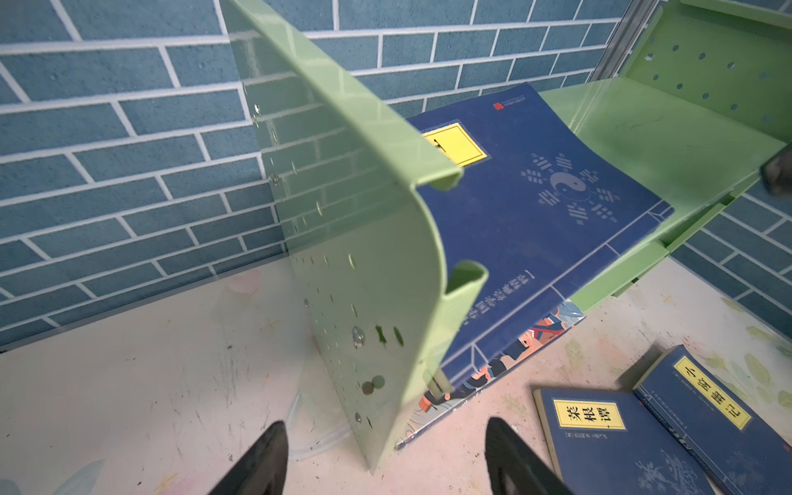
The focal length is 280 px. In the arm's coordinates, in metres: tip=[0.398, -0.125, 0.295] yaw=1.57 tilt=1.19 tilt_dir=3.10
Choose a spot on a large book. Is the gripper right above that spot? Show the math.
Large book: pixel (543, 212)
Going straight down, the gripper lands: below the image
Gap right in the image ≈ 0.083 m
Gap up in the image ≈ 0.091 m
Image right, in the arm's axes = (cos(yaw), sin(yaw)) = (cos(1.57), sin(1.57)) = (0.001, 1.000)
Image up, in the arm's axes = (-sin(yaw), cos(yaw)) = (-1.000, 0.001)
Move = gap right * image right + gap up * image up = 0.083 * (0.001, 1.000) + 0.091 * (-1.000, 0.001) = (-0.091, 0.083) m
Target = tip + move = (0.398, -0.125) + (-0.091, 0.083) = (0.307, -0.042) m
Distance to move = sqrt((-0.091)^2 + 0.083^2) = 0.123 m
Lined up (within 0.02 m)? 0.123 >= 0.02, so no
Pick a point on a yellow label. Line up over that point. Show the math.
Yellow label: pixel (449, 138)
Going straight down, the gripper lands: below the image
Gap right in the image ≈ 0.039 m
Gap up in the image ≈ 0.140 m
Image right, in the arm's axes = (cos(yaw), sin(yaw)) = (cos(1.57), sin(1.57)) = (0.001, 1.000)
Image up, in the arm's axes = (-sin(yaw), cos(yaw)) = (-1.000, 0.001)
Move = gap right * image right + gap up * image up = 0.039 * (0.001, 1.000) + 0.140 * (-1.000, 0.001) = (-0.140, 0.039) m
Target = tip + move = (0.398, -0.125) + (-0.140, 0.039) = (0.258, -0.086) m
Distance to move = sqrt((-0.140)^2 + 0.039^2) = 0.145 m
Already lined up (within 0.02 m)? 0.145 >= 0.02, so no
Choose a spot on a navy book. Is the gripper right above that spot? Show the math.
Navy book: pixel (614, 452)
Going straight down, the gripper lands: below the image
Gap right in the image ≈ 0.319 m
Gap up in the image ≈ 0.042 m
Image right, in the arm's axes = (cos(yaw), sin(yaw)) = (cos(1.57), sin(1.57)) = (0.001, 1.000)
Image up, in the arm's axes = (-sin(yaw), cos(yaw)) = (-1.000, 0.001)
Move = gap right * image right + gap up * image up = 0.319 * (0.001, 1.000) + 0.042 * (-1.000, 0.001) = (-0.042, 0.319) m
Target = tip + move = (0.398, -0.125) + (-0.042, 0.319) = (0.356, 0.194) m
Distance to move = sqrt((-0.042)^2 + 0.319^2) = 0.322 m
Lined up (within 0.02 m)? 0.322 >= 0.02, so no
